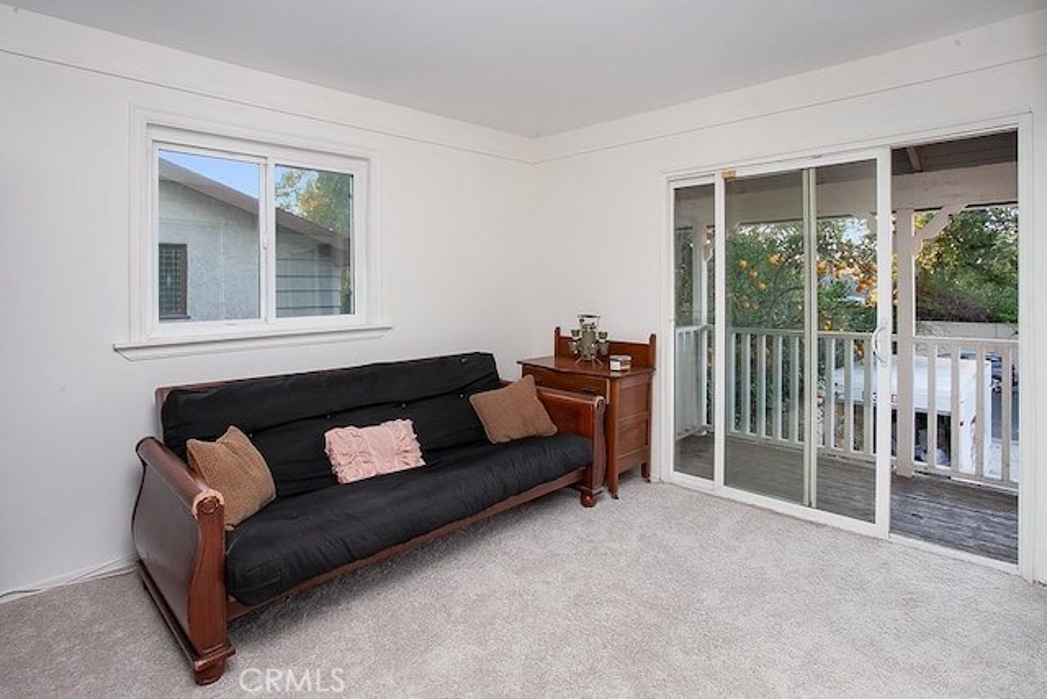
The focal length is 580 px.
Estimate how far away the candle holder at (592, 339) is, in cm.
396.1
